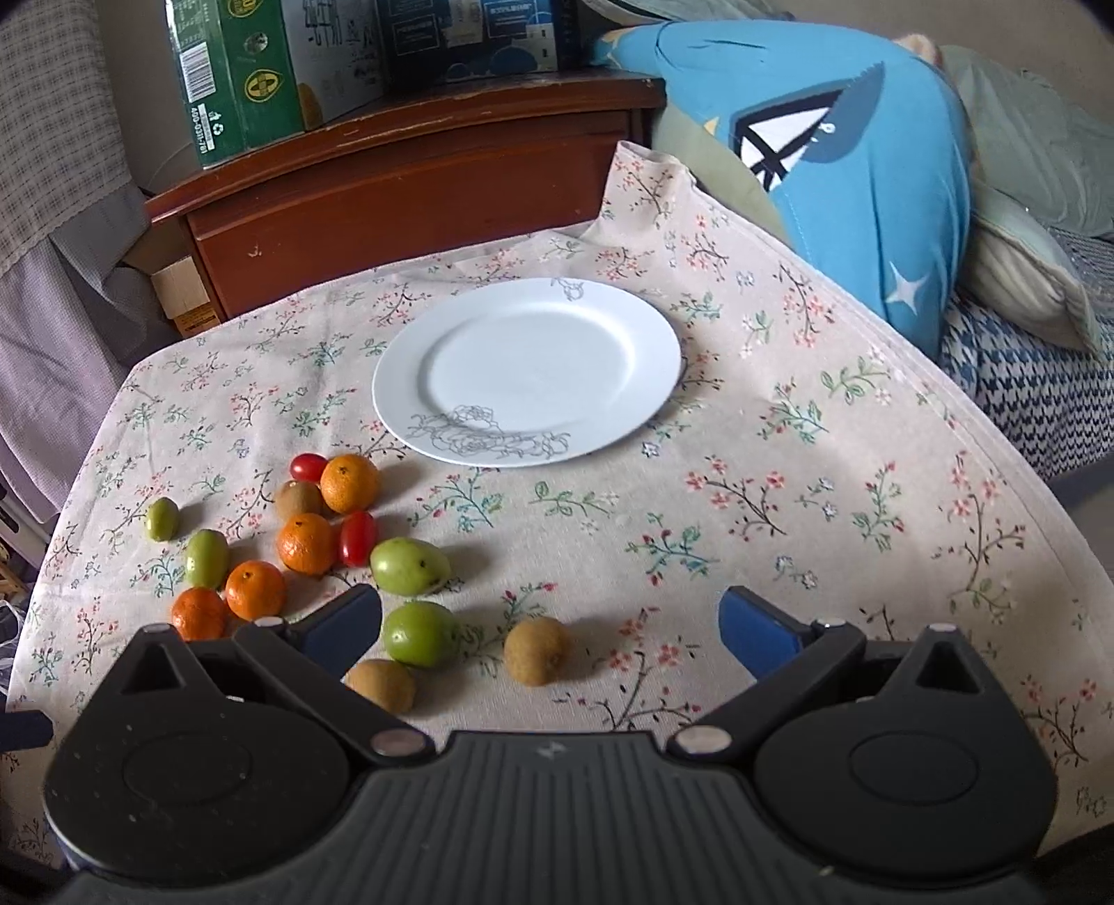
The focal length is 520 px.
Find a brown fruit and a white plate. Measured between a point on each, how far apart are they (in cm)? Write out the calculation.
Brown fruit: pixel (539, 645), depth ~ 19.0 cm
White plate: pixel (520, 372), depth ~ 34.2 cm
Offset across the image ~ 13.3 cm
Depth offset = 34.2 - 19.0 = 15.2 cm
Distance = sqrt(offset across the image**2 + depth offset**2) = sqrt(13.3**2 + 15.2**2) = 20.2 cm
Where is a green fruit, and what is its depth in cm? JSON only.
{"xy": [419, 633], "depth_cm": 19.8}
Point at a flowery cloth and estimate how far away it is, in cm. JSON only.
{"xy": [814, 466], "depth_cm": 26.6}
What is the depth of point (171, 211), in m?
0.342
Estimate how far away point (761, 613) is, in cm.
10.9
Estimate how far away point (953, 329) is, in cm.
25.1
